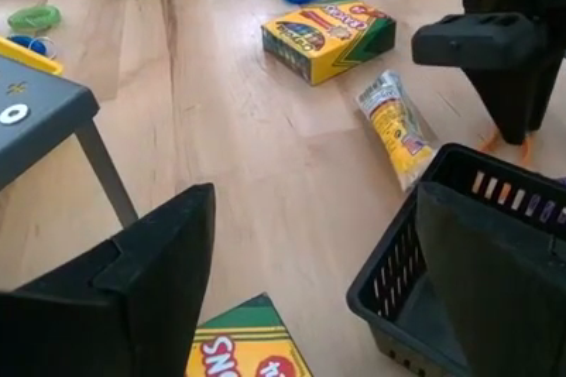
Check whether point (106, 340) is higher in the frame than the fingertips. no
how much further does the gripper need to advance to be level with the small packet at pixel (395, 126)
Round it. 18 cm
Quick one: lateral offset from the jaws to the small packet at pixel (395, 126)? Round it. 7 cm right
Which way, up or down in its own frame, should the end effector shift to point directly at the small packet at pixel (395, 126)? down
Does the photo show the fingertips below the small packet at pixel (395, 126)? yes
